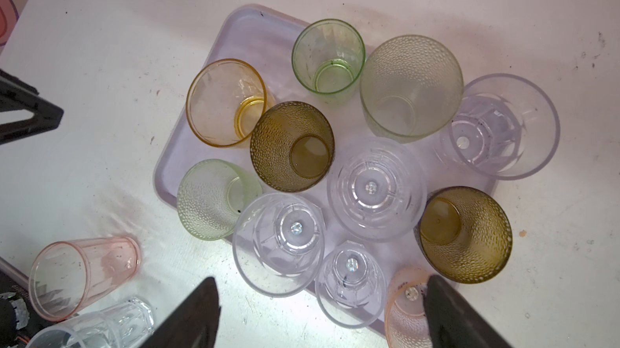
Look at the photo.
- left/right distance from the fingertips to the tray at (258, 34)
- 0.089 meters to the left.
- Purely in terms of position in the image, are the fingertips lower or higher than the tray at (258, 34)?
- Lower.
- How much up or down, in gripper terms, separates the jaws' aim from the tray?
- 0.048 meters up.
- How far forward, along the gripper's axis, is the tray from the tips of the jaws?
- Approx. 0.328 meters.
